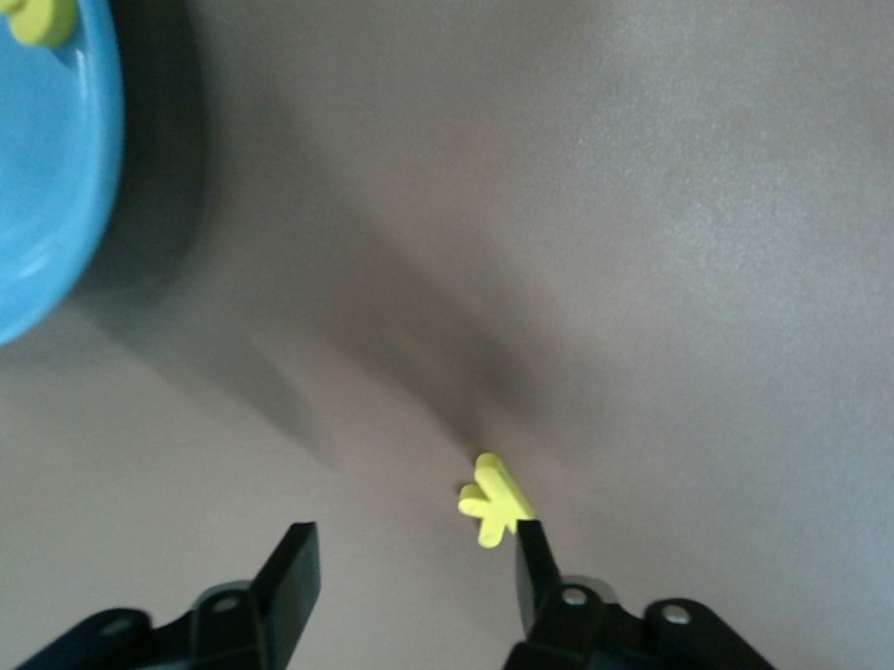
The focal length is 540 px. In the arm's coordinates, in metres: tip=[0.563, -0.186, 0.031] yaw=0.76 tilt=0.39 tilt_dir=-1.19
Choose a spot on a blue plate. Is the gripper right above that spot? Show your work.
Blue plate: pixel (60, 94)
Spot straight below the gripper: (437, 467)
Error right in the image ≈ -0.103 m
Error up in the image ≈ 0.127 m
Image right, in the arm's axes = (cos(yaw), sin(yaw)) = (cos(0.76), sin(0.76)) = (0.725, 0.689)
Image up, in the arm's axes = (-sin(yaw), cos(yaw)) = (-0.689, 0.725)
Move = error right · image right + error up · image up = -0.103 · (0.725, 0.689) + 0.127 · (-0.689, 0.725) = (-0.162, 0.021) m
Goal = tip + move = (0.563, -0.186) + (-0.162, 0.021) = (0.401, -0.165) m
Distance to move = √((-0.162)² + 0.021²) = 0.163 m
Lined up (within 0.02 m)? 0.163 ≥ 0.02, so no
